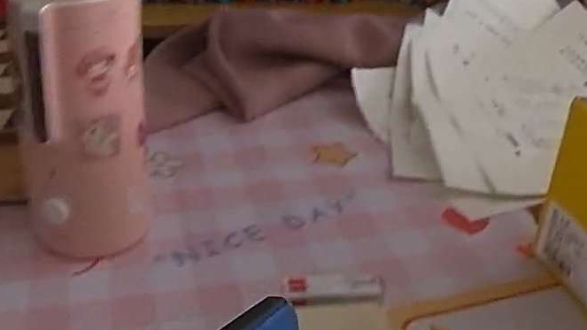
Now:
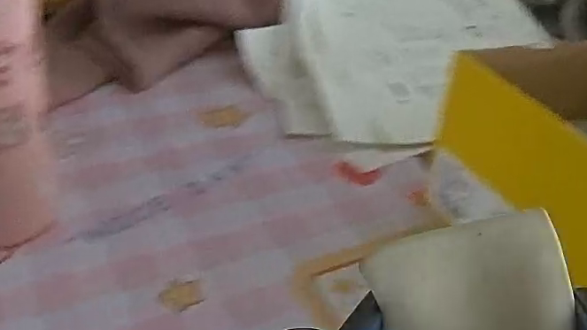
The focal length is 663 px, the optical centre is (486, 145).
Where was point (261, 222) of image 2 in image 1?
[358, 262]
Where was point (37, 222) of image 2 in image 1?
[124, 237]
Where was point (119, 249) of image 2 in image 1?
[207, 275]
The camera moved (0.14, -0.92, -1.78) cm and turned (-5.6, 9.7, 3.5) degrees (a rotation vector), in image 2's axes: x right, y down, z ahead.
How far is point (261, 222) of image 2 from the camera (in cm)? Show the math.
Match in image 1: (358, 262)
Lens distortion: too large to triangulate
Estimated depth: about 41.8 cm
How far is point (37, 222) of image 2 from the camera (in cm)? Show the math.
Match in image 1: (124, 237)
Lens distortion: too large to triangulate
Estimated depth: about 34.3 cm
